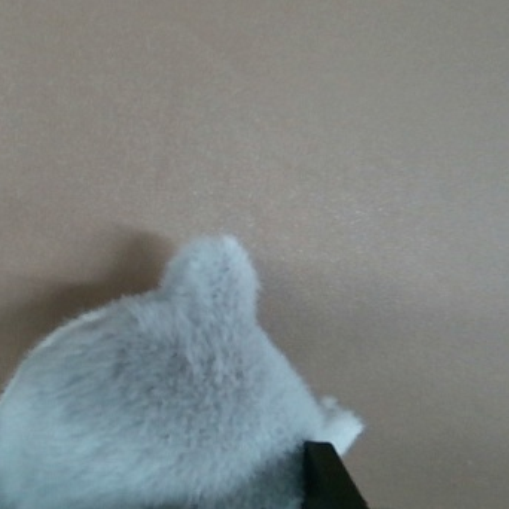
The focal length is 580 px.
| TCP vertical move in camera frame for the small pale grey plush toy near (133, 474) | Up. |
